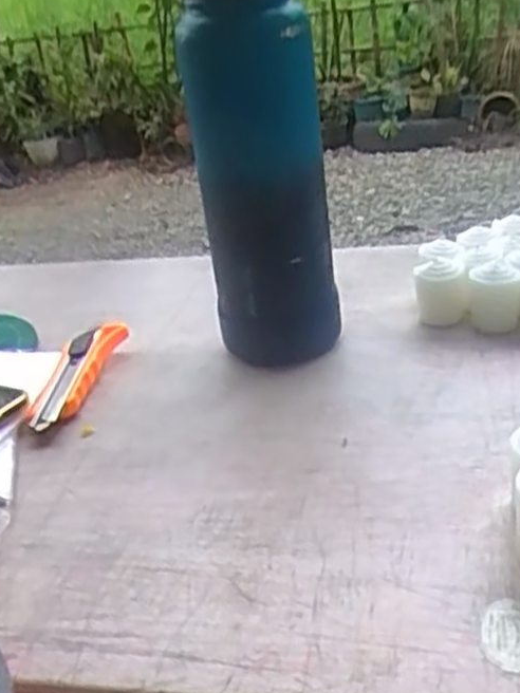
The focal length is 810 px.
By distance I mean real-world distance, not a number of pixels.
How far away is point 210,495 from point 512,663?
192 millimetres

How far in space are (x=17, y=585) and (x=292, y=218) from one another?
29.9 centimetres

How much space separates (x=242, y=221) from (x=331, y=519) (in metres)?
0.248

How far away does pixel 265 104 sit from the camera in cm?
53.4

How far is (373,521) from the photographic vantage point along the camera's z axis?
421mm

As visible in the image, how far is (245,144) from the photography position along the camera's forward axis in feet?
1.820

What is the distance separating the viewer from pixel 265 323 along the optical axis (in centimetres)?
59.7

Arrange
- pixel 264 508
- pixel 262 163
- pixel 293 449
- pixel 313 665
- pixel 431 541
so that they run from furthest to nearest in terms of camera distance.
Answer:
pixel 262 163
pixel 293 449
pixel 264 508
pixel 431 541
pixel 313 665

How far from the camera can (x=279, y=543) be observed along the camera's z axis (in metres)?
0.415

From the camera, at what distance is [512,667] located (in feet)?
1.082

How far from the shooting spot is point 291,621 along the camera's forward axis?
0.368 metres

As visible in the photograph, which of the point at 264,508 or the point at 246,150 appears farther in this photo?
the point at 246,150

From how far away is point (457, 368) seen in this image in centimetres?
56.9

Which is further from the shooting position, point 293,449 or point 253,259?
point 253,259

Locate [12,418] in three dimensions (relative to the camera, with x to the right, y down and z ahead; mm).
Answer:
(-165, 49, 545)

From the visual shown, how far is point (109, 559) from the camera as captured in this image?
423 mm

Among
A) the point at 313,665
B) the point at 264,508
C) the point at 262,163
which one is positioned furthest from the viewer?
the point at 262,163

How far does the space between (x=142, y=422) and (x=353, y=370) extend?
6.14 inches

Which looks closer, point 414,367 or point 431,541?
point 431,541

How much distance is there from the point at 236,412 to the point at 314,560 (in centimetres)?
17.2

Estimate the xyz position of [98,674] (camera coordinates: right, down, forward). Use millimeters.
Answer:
(-72, 147, 358)

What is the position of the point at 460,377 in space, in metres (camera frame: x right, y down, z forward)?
(0.138, 0.022, 0.555)

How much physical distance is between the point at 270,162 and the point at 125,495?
0.789 feet
